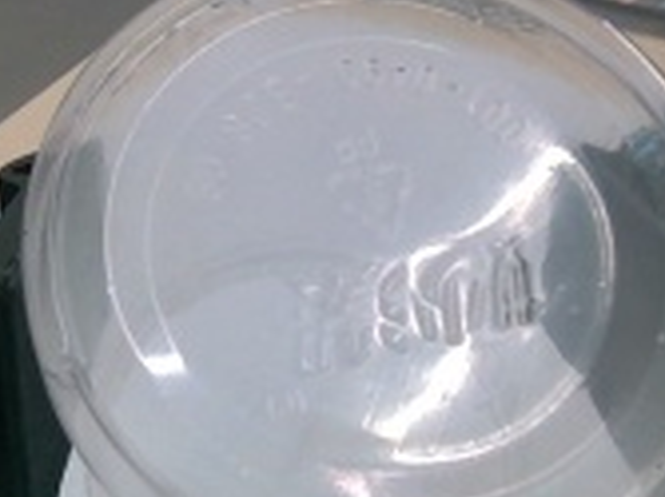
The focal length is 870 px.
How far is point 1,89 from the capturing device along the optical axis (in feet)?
5.718

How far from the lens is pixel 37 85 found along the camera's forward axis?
5.770ft

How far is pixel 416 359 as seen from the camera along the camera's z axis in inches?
3.28

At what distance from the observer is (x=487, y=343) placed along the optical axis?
0.276 ft

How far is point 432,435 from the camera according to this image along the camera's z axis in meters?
0.082

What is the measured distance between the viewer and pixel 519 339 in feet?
0.277

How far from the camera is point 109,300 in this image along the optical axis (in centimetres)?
8.0

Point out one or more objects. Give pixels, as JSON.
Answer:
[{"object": "cup", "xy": [380, 268]}]
